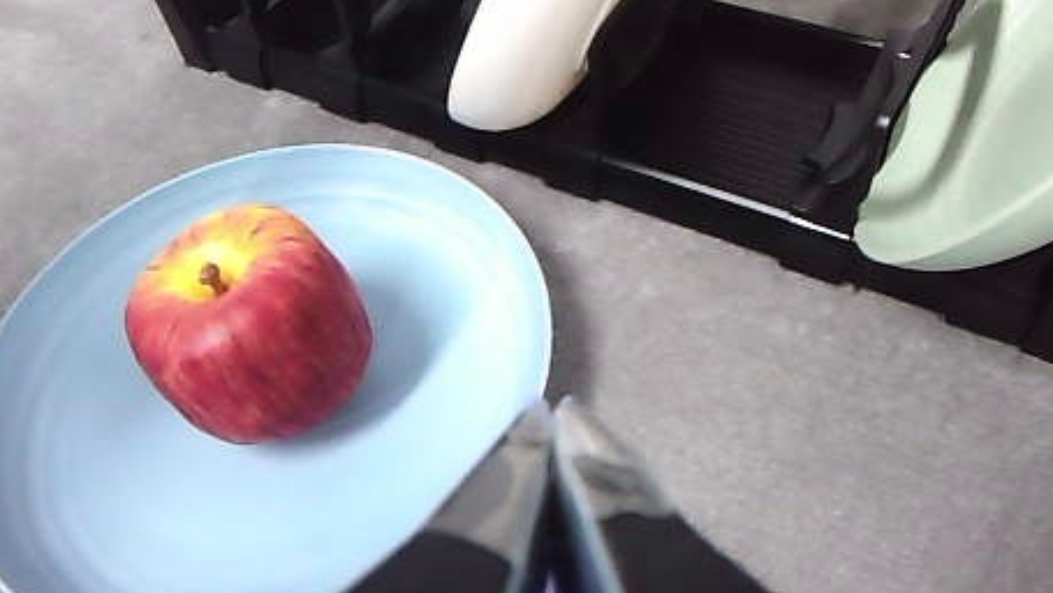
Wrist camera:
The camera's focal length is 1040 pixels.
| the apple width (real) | 6 centimetres. |
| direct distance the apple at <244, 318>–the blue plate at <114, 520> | 9 centimetres. |
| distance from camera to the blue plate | 34 centimetres. |
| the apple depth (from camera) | 31 centimetres. |
